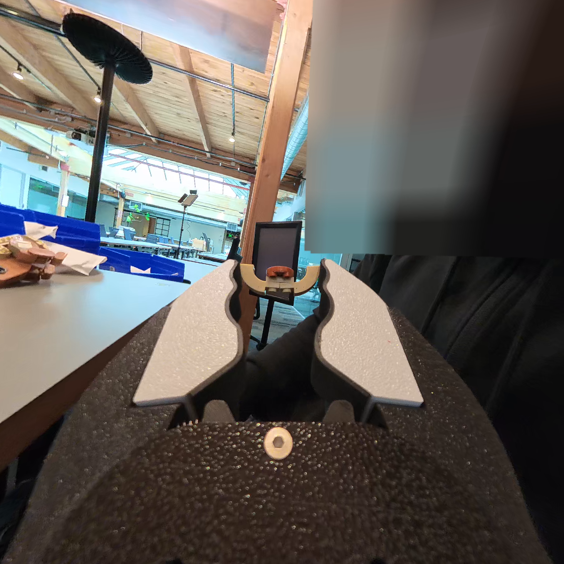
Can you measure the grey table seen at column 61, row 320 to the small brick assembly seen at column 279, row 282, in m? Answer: 0.28
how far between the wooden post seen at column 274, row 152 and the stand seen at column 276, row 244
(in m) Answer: 1.14
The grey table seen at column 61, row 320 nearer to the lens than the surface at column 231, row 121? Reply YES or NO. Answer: YES
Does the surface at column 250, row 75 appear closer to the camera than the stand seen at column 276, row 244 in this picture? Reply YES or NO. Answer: NO
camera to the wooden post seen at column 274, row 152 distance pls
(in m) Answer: 1.74
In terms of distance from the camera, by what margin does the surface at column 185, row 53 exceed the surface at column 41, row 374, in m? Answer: 2.88
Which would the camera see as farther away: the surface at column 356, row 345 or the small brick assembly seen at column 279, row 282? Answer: small brick assembly seen at column 279, row 282
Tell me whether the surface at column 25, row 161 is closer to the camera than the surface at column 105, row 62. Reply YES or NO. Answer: NO
